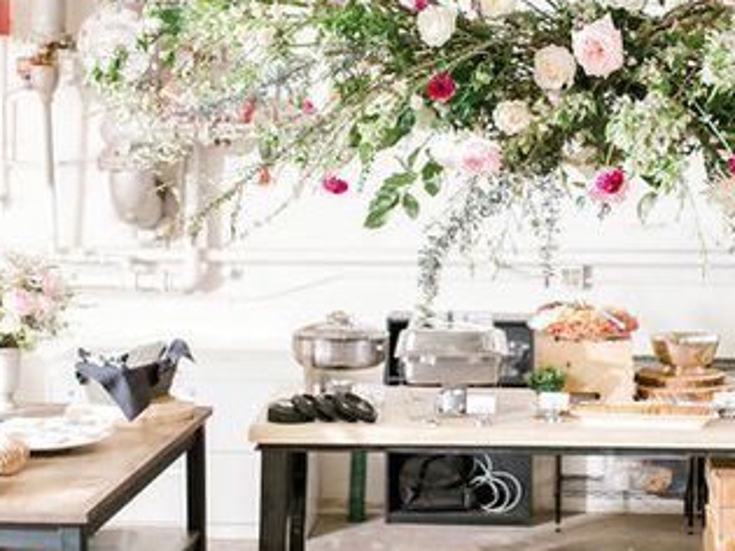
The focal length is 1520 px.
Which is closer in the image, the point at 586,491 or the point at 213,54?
the point at 213,54

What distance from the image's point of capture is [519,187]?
2.77m

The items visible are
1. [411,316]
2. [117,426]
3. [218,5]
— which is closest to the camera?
[218,5]

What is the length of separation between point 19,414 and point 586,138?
284cm

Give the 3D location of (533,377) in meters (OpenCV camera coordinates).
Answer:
(0.66, 0.41, 6.06)

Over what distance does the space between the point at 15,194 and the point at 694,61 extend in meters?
5.68

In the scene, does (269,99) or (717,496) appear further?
(717,496)

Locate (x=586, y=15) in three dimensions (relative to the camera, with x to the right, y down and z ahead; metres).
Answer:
(0.40, -0.47, 2.72)

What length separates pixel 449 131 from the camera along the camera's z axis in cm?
279

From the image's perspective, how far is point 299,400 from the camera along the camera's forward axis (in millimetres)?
5487

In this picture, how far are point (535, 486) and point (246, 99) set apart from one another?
5.28 meters

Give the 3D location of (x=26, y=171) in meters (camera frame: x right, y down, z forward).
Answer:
(-1.69, -0.52, 7.81)

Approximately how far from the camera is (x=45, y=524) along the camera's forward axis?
3930 mm

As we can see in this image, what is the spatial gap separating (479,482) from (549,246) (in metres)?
4.87

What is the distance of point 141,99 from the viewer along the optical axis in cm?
280

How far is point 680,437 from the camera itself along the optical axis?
207 inches

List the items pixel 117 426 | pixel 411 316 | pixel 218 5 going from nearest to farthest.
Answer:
pixel 218 5 < pixel 117 426 < pixel 411 316

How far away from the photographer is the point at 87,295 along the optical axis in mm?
7876

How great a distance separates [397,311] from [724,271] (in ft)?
5.45

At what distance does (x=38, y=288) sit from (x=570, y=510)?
365cm

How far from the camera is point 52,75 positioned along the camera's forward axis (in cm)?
749

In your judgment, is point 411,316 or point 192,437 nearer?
point 192,437

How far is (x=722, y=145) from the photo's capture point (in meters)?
2.67
